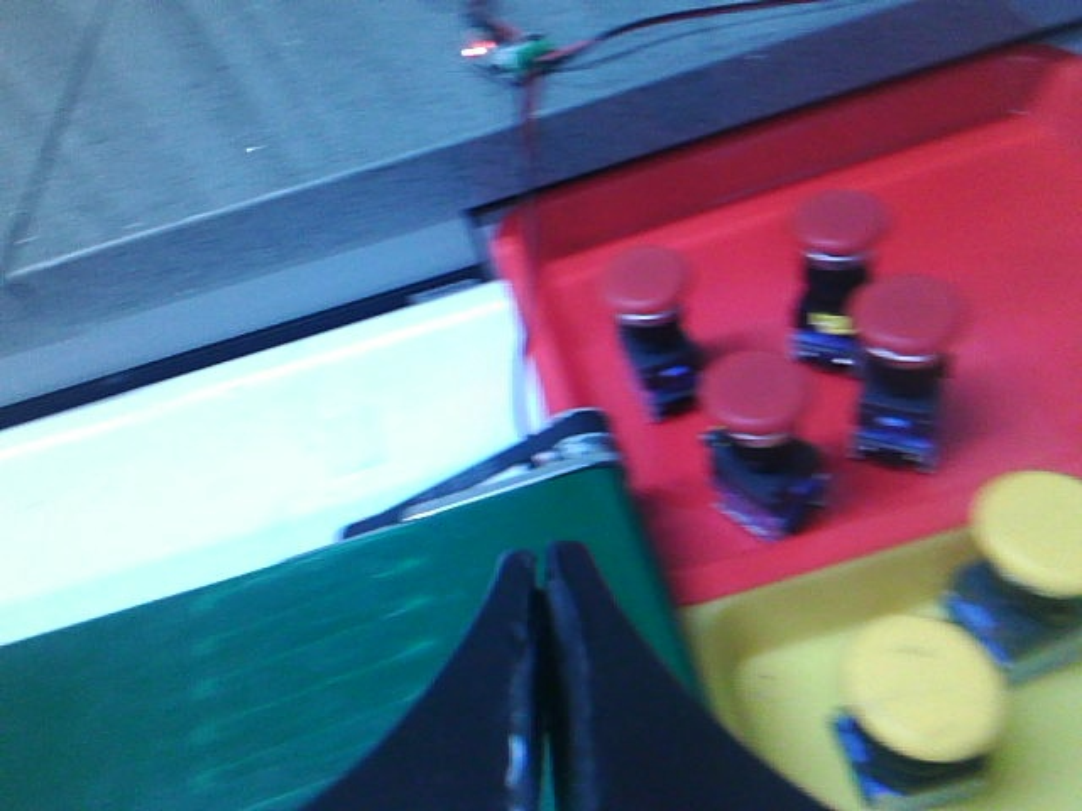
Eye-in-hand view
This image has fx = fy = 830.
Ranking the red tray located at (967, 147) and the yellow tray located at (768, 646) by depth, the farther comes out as the red tray.
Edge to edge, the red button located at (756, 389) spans 3.4 cm.
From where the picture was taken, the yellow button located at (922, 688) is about 21.4 cm away.
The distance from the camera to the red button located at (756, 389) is 28.5 cm.
